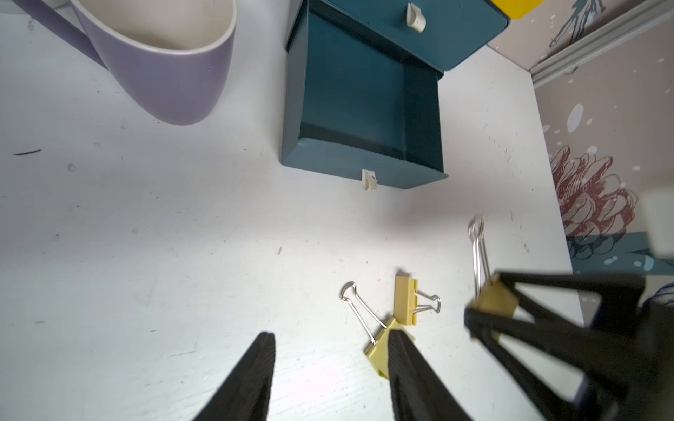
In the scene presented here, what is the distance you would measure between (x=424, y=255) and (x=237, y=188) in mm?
254

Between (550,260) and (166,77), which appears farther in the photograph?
(550,260)

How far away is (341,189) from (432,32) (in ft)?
0.58

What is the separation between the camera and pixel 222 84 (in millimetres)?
188

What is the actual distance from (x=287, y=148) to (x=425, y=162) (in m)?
0.18

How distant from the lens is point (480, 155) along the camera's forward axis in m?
0.44

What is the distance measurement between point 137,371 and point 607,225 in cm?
86.6

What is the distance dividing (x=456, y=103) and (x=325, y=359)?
445 millimetres

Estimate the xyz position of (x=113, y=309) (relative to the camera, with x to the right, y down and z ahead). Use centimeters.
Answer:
(-16.1, 7.1, 17.3)

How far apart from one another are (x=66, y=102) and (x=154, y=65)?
11.6 cm

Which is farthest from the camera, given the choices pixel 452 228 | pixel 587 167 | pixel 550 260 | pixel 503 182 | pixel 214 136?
pixel 587 167

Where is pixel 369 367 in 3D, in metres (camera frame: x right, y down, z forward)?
(0.040, 0.166, 0.259)

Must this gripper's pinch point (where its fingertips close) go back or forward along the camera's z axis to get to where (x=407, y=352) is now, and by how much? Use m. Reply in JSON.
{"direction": "back", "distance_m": 0.017}

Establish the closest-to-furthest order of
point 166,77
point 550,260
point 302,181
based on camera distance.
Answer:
point 166,77
point 302,181
point 550,260

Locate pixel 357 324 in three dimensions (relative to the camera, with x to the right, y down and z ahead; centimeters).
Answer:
(2.7, 12.3, 26.2)

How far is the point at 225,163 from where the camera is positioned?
22.8 cm

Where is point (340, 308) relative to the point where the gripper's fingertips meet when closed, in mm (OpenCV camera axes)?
(8, 54, 161)

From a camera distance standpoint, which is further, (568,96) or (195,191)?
(568,96)

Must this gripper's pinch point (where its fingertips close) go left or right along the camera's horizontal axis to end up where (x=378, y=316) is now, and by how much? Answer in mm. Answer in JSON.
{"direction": "right", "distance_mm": 53}

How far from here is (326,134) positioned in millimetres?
288

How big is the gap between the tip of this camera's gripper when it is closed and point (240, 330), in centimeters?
14.9

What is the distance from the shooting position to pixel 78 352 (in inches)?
6.34

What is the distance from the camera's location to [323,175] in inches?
10.88

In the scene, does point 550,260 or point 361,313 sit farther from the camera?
point 550,260

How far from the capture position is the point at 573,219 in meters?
0.60

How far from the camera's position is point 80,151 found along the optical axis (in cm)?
18.0

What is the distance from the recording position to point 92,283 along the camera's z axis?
0.17 metres
